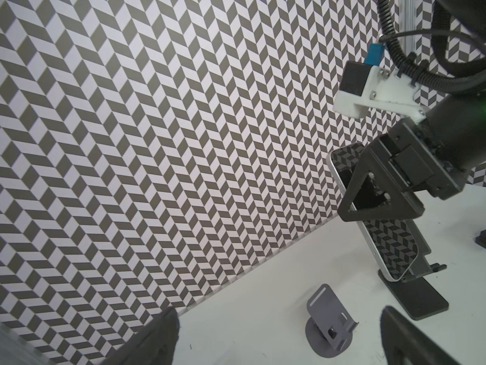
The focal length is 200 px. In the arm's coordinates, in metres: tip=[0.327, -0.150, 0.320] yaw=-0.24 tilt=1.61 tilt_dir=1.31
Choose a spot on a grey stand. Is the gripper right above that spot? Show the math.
Grey stand: pixel (329, 322)
Spot straight below the gripper: below the image
Offset right in the image ≈ 0.024 m
Offset up in the image ≈ 0.163 m
Image right, in the arm's axes = (cos(yaw), sin(yaw)) = (cos(-0.24), sin(-0.24)) = (0.971, -0.238)
Image up, in the arm's axes = (-sin(yaw), cos(yaw)) = (0.238, 0.971)
Move = offset right × image right + offset up × image up = 0.024 × (0.971, -0.238) + 0.163 × (0.238, 0.971) = (0.062, 0.153) m
Goal = tip + move = (0.327, -0.150) + (0.062, 0.153) = (0.389, 0.003) m
Length of the move = √(0.062² + 0.153²) = 0.165 m
Lined up (within 0.02 m)? 0.165 ≥ 0.02, so no
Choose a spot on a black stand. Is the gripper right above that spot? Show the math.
Black stand: pixel (415, 300)
Spot straight below the gripper: below the image
Offset right in the image ≈ 0.184 m
Offset up in the image ≈ 0.198 m
Image right, in the arm's axes = (cos(yaw), sin(yaw)) = (cos(-0.24), sin(-0.24)) = (0.971, -0.238)
Image up, in the arm's axes = (-sin(yaw), cos(yaw)) = (0.238, 0.971)
Move = offset right × image right + offset up × image up = 0.184 × (0.971, -0.238) + 0.198 × (0.238, 0.971) = (0.226, 0.148) m
Goal = tip + move = (0.327, -0.150) + (0.226, 0.148) = (0.553, -0.002) m
Length of the move = √(0.226² + 0.148²) = 0.270 m
Lined up (within 0.02 m)? 0.270 ≥ 0.02, so no
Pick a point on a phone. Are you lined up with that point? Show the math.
Phone: pixel (390, 243)
Spot straight below the gripper: below the image
Offset right in the image ≈ 0.110 m
Offset up in the image ≈ 0.118 m
Image right, in the arm's axes = (cos(yaw), sin(yaw)) = (cos(-0.24), sin(-0.24)) = (0.971, -0.238)
Image up, in the arm's axes = (-sin(yaw), cos(yaw)) = (0.238, 0.971)
Move = offset right × image right + offset up × image up = 0.110 × (0.971, -0.238) + 0.118 × (0.238, 0.971) = (0.135, 0.088) m
Goal = tip + move = (0.327, -0.150) + (0.135, 0.088) = (0.462, -0.062) m
Length of the move = √(0.135² + 0.088²) = 0.161 m
Lined up (within 0.02 m)? 0.161 ≥ 0.02, so no
